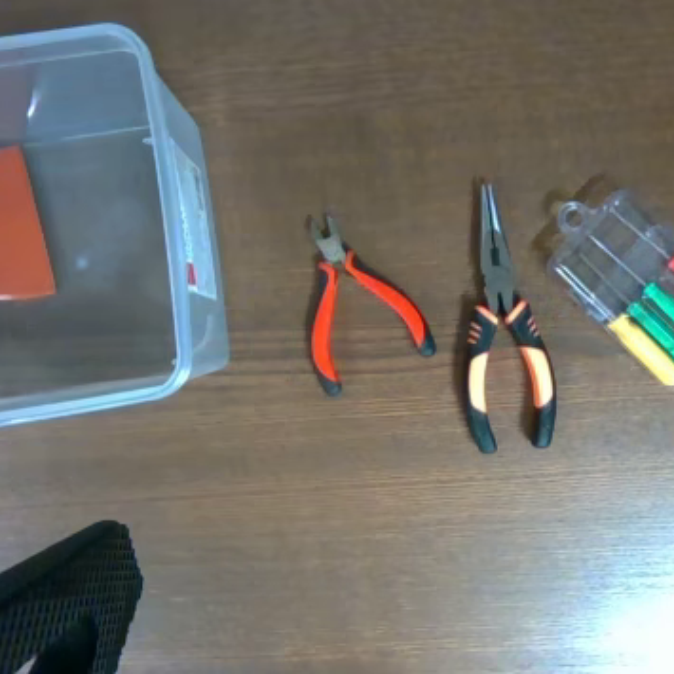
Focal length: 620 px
Q: How far the fingers are from the screwdriver pack? Reply in plain English.
A: Right now, the screwdriver pack is 33.1 cm from the gripper tips.
Q: Suppose you drive the end effector forward by 20 cm. Would you still come up short of the pliers at 337,253? True or false?
A: true
